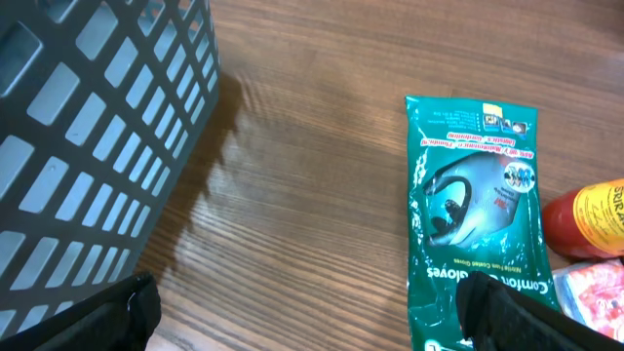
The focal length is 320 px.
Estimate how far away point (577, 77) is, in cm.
37.0
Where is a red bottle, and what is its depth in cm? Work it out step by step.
Location: (583, 215)
Opposite edges: (583, 188), (583, 257)
Size in the image = 257 − 188 = 69 px
Physical size ≈ 6.2 cm
Depth = focal length × physical size / size in the image = 320 × 6.2 / 69 = 28.8 cm
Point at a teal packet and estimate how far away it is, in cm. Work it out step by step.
Location: (473, 196)
Opposite edges: (410, 223), (540, 222)
Size in the image = √((540 − 410)² + (223 − 222)²) = 130 px
Physical size ≈ 12.4 cm
Depth = focal length × physical size / size in the image = 320 × 12.4 / 130 = 30.5 cm
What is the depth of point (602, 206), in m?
0.250
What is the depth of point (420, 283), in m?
0.280
